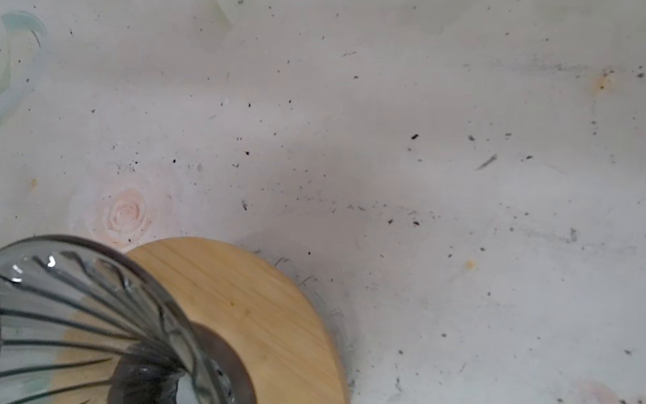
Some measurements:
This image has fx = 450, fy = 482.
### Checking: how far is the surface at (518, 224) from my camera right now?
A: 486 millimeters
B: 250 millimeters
B

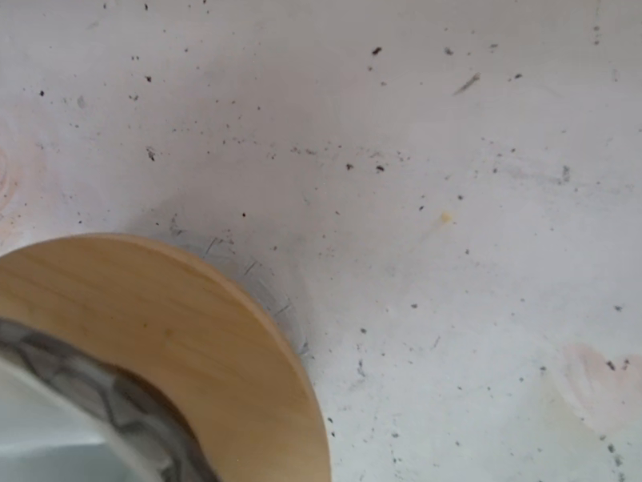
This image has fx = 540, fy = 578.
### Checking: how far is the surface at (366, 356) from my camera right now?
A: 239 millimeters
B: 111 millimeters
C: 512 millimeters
A

